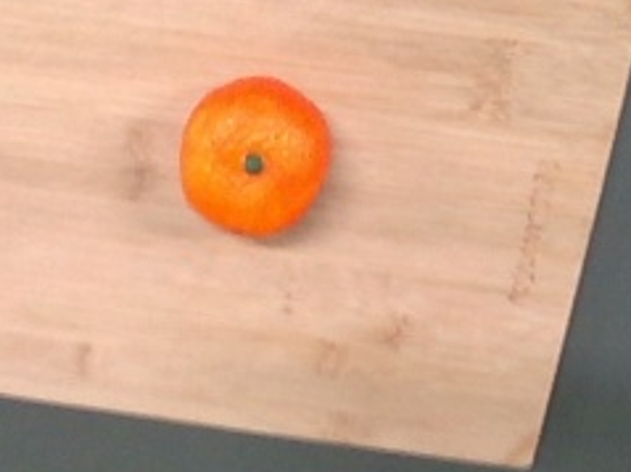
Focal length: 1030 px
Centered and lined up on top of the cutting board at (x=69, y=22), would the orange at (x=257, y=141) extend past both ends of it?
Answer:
no
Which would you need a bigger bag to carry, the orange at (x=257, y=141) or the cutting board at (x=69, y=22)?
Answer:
the cutting board
